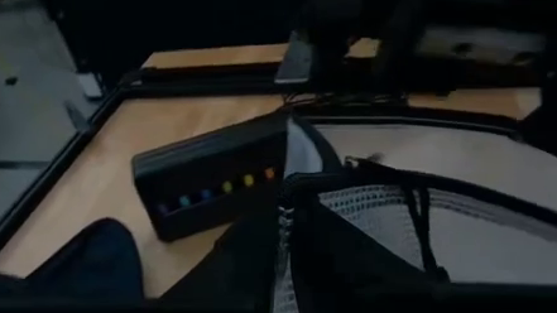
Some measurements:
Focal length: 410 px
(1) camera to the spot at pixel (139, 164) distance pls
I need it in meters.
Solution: 0.401 m
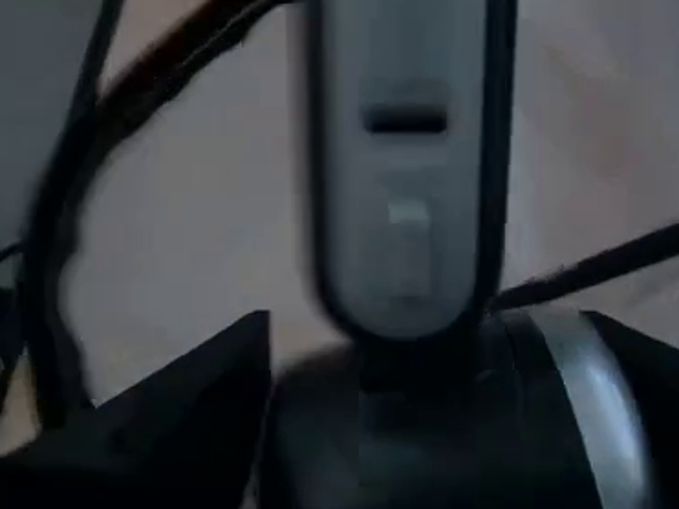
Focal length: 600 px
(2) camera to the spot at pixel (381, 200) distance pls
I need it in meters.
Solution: 0.067 m
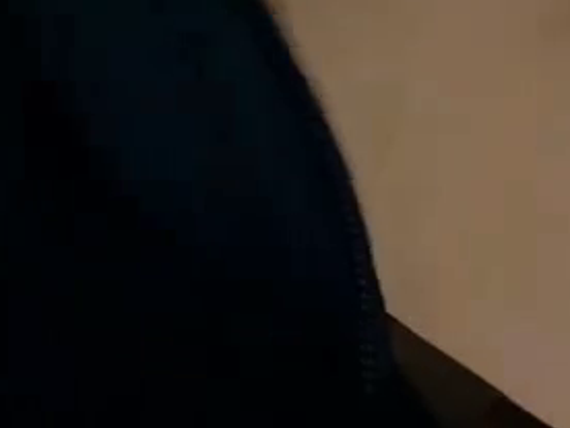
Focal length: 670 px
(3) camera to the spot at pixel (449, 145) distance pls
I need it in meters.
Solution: 0.204 m
